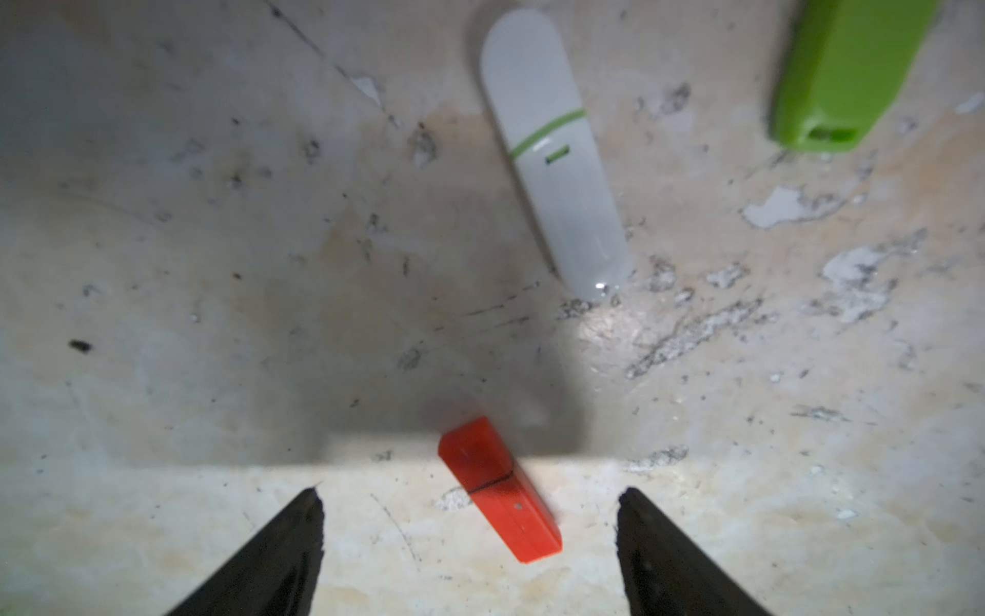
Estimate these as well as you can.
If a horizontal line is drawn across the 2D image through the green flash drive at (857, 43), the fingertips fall below it.
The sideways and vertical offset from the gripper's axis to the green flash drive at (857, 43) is 2.7 inches to the right and 3.9 inches up.
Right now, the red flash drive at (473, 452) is 0.5 inches from the gripper tips.
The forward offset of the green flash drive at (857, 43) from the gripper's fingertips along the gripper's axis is 0.6 inches.
